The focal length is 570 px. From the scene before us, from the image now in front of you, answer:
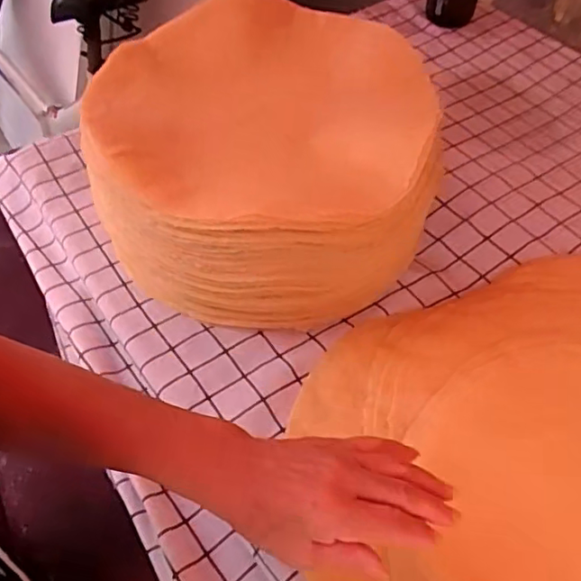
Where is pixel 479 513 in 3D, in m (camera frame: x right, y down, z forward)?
(0.147, 0.175, 0.453)

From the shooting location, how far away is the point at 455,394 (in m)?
0.517

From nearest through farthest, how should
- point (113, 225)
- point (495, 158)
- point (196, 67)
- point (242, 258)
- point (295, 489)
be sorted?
point (295, 489), point (242, 258), point (113, 225), point (196, 67), point (495, 158)

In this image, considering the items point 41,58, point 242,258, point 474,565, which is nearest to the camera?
point 474,565

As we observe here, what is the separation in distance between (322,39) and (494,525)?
0.523m

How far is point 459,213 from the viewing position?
68.5cm

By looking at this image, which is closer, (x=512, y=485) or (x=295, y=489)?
(x=295, y=489)

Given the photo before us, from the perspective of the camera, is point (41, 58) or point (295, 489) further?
point (41, 58)

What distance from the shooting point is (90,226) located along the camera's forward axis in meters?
0.663

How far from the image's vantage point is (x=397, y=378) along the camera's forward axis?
537mm

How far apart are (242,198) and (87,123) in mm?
173

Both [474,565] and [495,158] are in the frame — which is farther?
[495,158]

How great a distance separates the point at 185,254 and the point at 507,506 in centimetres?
33.8

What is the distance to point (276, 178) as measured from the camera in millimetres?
493

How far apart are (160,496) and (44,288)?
28.3 cm

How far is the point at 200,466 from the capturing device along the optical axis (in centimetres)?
34.6

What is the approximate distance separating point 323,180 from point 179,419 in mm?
238

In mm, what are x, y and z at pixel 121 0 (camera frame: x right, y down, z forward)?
(-307, -524, 1023)

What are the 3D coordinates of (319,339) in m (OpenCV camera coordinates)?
(0.029, 0.050, 0.588)

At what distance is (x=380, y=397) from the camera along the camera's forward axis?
52.7 cm

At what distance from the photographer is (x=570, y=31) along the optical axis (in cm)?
101.7

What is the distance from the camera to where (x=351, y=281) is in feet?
1.773

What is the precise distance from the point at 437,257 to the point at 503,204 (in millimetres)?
106
